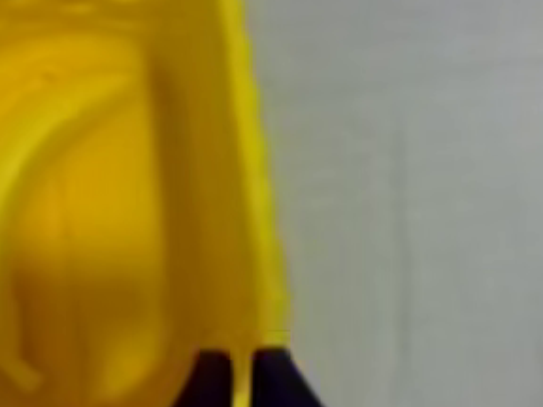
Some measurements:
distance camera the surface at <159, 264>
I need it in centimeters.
33.7 cm
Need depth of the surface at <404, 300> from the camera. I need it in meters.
0.345 m
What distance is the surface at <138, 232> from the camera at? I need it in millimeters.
341 mm
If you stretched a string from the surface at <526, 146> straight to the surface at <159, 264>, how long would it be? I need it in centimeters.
19.7 cm
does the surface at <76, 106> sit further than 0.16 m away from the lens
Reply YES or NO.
YES
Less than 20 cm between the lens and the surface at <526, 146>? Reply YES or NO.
NO
